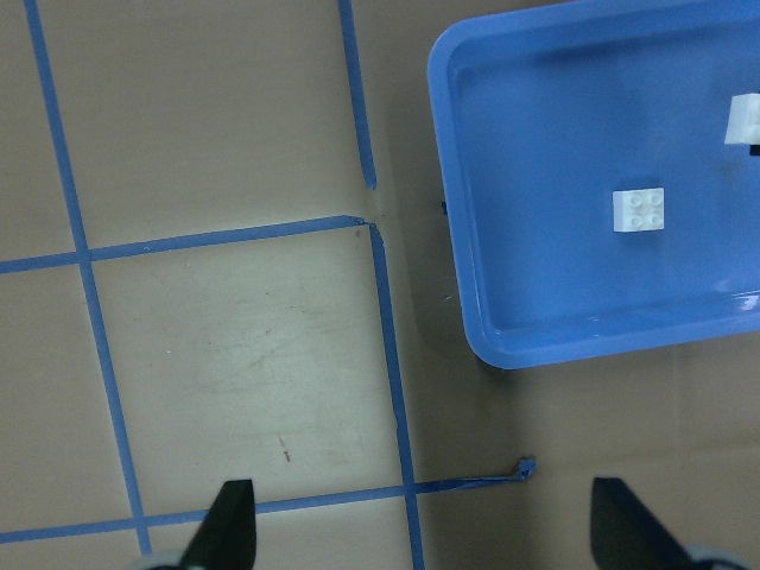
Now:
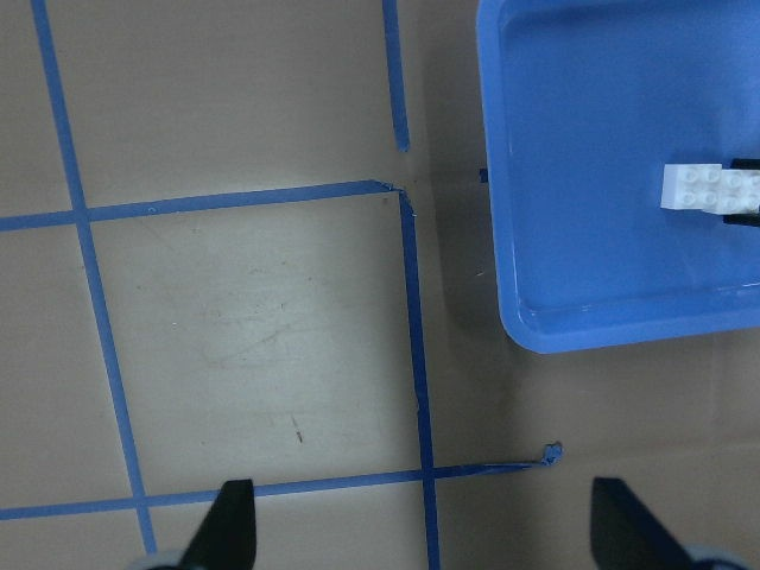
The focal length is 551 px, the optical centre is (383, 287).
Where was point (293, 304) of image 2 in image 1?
[277, 331]
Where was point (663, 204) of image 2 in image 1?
[615, 228]
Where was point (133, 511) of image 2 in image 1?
[133, 531]
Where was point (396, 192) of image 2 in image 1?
[366, 226]
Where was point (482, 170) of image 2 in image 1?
[442, 203]
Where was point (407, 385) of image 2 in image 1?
[385, 404]
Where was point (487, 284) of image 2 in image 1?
[455, 307]
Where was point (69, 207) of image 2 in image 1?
[73, 248]
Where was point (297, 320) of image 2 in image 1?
[281, 345]
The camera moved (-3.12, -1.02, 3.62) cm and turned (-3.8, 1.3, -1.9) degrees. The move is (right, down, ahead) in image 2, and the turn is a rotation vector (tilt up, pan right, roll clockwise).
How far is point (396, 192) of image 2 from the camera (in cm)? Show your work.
Match in image 1: (366, 226)
Lens distortion: small
Without the rotation = (366, 226) rotated by (3.8, -1.3, 1.9) degrees = (356, 188)
Shift in x = 356 - 396 = -40 px
Pixels from centre = 356 - 383 = -27 px
Depth = (focal length * move right - pixels from centre * move ahead) / shift = (551 * (-3.12) - (-27) * 3.62) / (-40) = (-1719.12 - (-97.74)) / (-40) = -1621.38 / (-40) = 40.5 cm
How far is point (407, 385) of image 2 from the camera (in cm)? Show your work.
Match in image 1: (385, 404)
Lens distortion: small
Without the rotation = (385, 404) rotated by (3.8, -1.3, 1.9) degrees = (369, 366)
Shift in x = 369 - 407 = -38 px
Pixels from centre = 369 - 383 = -14 px
Depth = (focal length * move right - pixels from centre * move ahead) / shift = (551 * (-3.12) - (-14) * 3.62) / (-38) = (-1719.12 - (-50.68)) / (-38) = -1668.44 / (-38) = 43.9 cm
